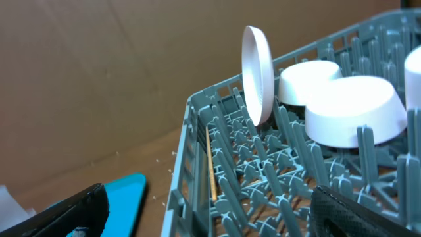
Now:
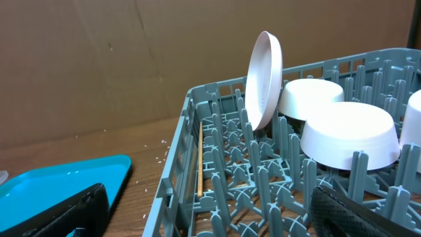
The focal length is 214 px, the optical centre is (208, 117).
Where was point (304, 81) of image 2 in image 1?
[299, 66]
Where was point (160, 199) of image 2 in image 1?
[171, 211]
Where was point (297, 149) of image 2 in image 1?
[300, 136]
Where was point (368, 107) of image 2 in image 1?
[367, 79]
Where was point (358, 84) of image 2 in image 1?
[356, 57]
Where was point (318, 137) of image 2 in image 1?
[320, 120]
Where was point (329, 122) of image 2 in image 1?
[328, 103]
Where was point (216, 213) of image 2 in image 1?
[227, 215]
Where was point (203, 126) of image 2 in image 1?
[209, 131]
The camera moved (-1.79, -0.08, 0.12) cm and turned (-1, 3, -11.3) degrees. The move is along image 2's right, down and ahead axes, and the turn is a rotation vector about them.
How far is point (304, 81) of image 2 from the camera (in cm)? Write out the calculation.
Same point in image 1: (299, 66)
Lens distortion: small
With the camera's turn undone = (299, 66) rotated by (1, -3, 11.3) degrees = (295, 81)
Parallax in x = 295 - 304 = -9 px, too small to triangulate
Estimated depth: about 40.9 cm
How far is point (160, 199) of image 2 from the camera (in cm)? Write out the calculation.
Same point in image 1: (171, 211)
Lens distortion: small
With the camera's turn undone = (171, 211) rotated by (1, -3, 11.3) degrees = (142, 198)
Parallax in x = 142 - 160 = -18 px
Pixels from centre = 142 - 208 = -66 px
Depth = (focal length * move right - pixels from centre * move ahead) / parallax = (214 * (-1.79) - (-66) * 0.12) / (-18) = (-383.06 - (-7.92)) / (-18) = -375.14 / (-18) = 20.8 cm
